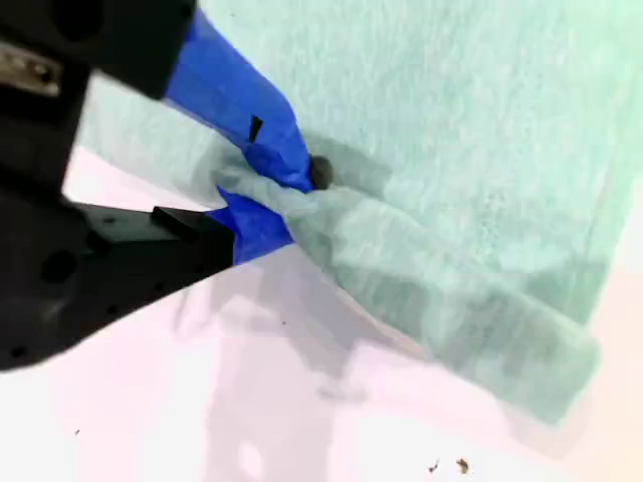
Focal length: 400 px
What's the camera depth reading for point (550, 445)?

6.7 centimetres

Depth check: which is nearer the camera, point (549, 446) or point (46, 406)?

point (549, 446)

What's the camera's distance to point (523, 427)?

7.0 centimetres

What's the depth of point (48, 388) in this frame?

20.0 centimetres

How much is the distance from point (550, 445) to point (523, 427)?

0.5 centimetres

